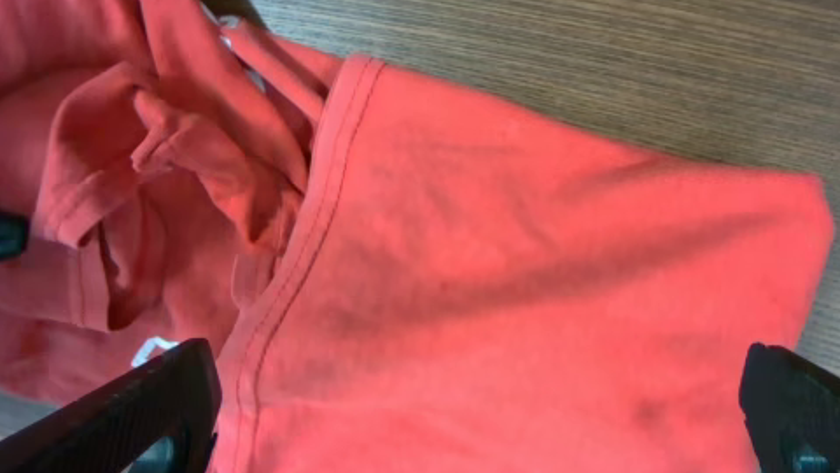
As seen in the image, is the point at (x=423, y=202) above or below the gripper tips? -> Above.
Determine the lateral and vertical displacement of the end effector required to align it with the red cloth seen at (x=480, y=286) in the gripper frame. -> Left: 0.5 cm; down: 7.3 cm.
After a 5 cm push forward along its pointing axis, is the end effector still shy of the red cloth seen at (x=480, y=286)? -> Yes.
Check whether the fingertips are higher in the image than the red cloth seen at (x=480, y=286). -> No.
